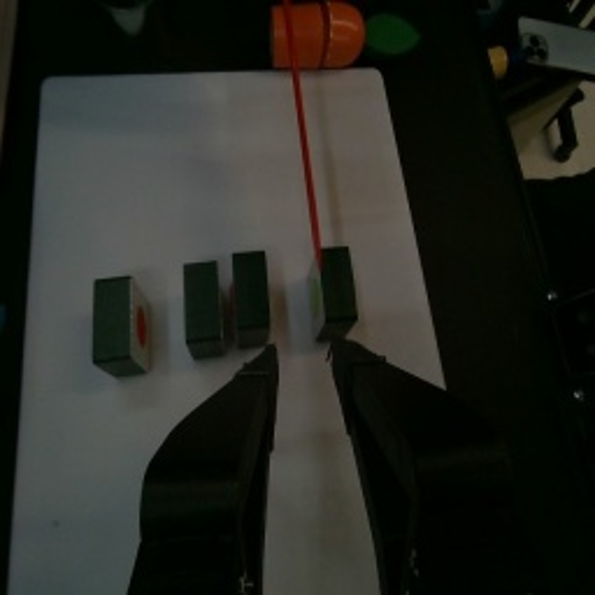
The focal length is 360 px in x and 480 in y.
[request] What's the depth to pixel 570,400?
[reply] 9.1 in.
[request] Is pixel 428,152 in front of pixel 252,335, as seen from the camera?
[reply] No.
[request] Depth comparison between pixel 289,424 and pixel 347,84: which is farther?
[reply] Pixel 347,84.
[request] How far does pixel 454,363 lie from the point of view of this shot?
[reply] 9.1 in.
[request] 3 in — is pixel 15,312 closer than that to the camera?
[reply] No.
